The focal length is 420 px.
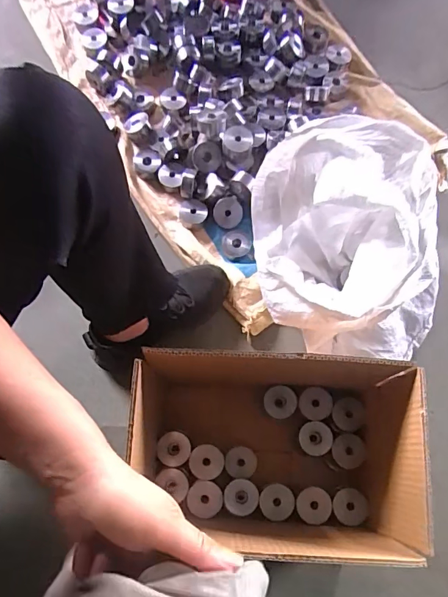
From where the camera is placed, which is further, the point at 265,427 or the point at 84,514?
the point at 265,427

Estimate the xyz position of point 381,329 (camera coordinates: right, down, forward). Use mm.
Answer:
(234, 57, 630)

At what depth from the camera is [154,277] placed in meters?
0.53

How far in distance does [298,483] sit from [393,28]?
1.04 metres

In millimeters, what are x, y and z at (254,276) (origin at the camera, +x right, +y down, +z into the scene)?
(48, -24, 702)

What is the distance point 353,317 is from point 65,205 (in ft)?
1.01

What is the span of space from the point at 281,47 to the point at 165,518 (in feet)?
2.91

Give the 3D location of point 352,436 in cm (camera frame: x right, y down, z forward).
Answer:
(18.2, 20.3, 57.7)

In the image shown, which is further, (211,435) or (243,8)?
(243,8)

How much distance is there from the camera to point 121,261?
506mm

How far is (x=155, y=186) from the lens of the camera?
78.8cm

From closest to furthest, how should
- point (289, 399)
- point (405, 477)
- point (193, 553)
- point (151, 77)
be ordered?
point (193, 553), point (405, 477), point (289, 399), point (151, 77)

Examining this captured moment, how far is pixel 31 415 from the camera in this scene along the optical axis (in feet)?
0.81

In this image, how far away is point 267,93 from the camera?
0.85 m

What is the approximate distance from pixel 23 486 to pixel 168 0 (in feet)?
3.07

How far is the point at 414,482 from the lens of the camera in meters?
0.42

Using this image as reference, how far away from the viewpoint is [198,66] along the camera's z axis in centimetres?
84.5

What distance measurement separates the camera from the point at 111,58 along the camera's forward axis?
83.6cm

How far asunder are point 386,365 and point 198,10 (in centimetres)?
79.3

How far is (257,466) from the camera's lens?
0.61 m

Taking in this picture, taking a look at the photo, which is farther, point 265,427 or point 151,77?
point 151,77

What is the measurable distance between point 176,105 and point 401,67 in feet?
2.10

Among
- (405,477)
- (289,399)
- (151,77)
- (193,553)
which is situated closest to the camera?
(193,553)
